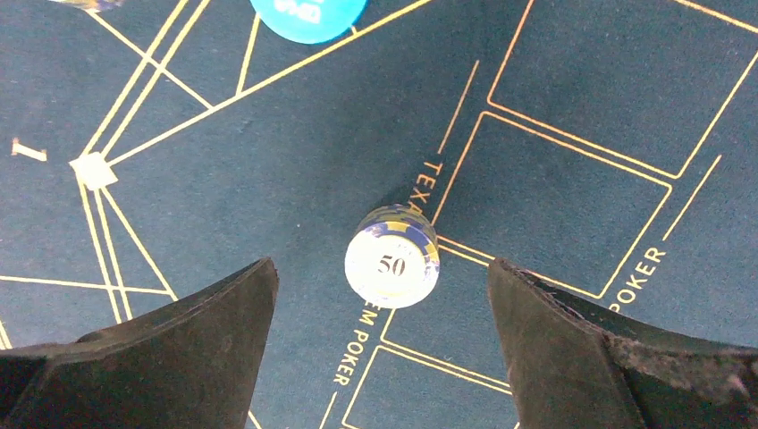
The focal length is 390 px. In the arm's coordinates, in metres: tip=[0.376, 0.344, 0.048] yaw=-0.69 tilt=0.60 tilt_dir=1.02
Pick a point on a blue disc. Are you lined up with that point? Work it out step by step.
Blue disc: pixel (308, 21)
Where the gripper would land, going straight down: (383, 254)
Error right in the image ≈ -0.031 m
Error up in the image ≈ 0.092 m
Image right, in the arm's axes = (cos(yaw), sin(yaw)) = (cos(-0.69), sin(-0.69)) = (0.771, -0.637)
Image up, in the arm's axes = (-sin(yaw), cos(yaw)) = (0.637, 0.771)
Move = error right × image right + error up × image up = -0.031 × (0.771, -0.637) + 0.092 × (0.637, 0.771) = (0.035, 0.091) m
New position = tip + move = (0.376, 0.344) + (0.035, 0.091) = (0.411, 0.435) m
Distance to move = √(0.035² + 0.091²) = 0.097 m
Lined up (within 0.02 m)? 0.097 ≥ 0.02, so no
